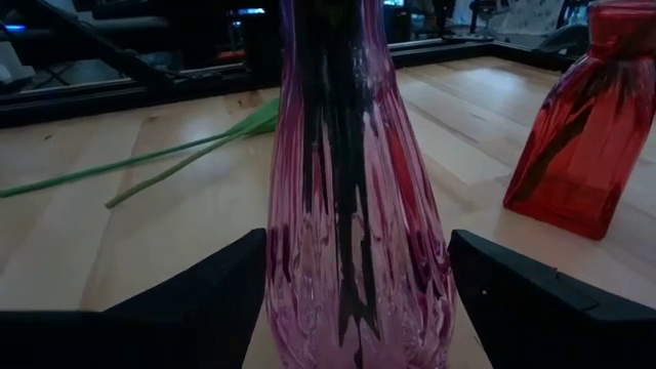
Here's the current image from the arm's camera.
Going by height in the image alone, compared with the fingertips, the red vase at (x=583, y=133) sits higher.
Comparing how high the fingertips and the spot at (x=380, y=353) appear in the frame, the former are higher.
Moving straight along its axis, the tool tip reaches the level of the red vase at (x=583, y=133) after 67 millimetres.
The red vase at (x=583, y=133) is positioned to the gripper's right.
